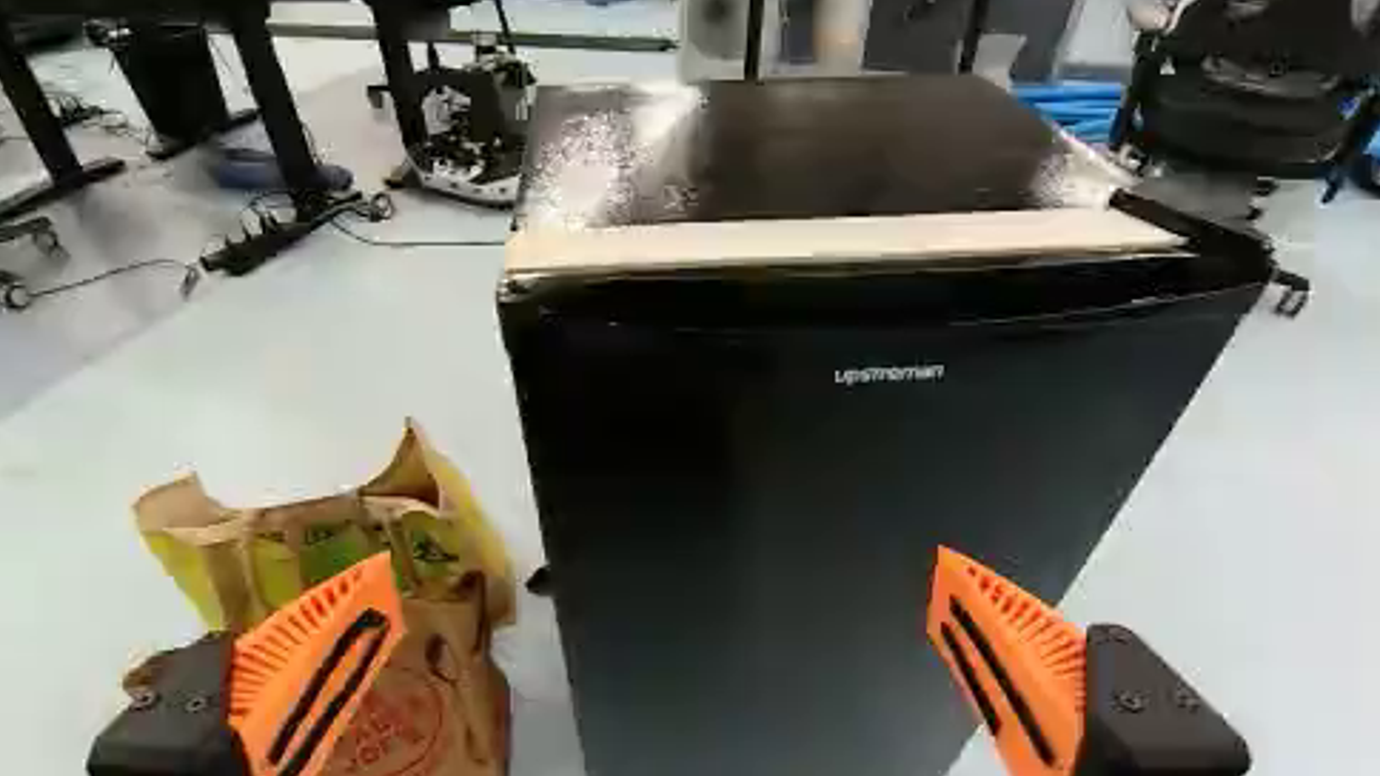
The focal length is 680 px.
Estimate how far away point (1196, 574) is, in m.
1.143
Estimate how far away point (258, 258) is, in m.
1.962
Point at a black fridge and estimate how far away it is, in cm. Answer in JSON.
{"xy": [816, 512], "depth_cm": 48.7}
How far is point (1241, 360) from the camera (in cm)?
160.3
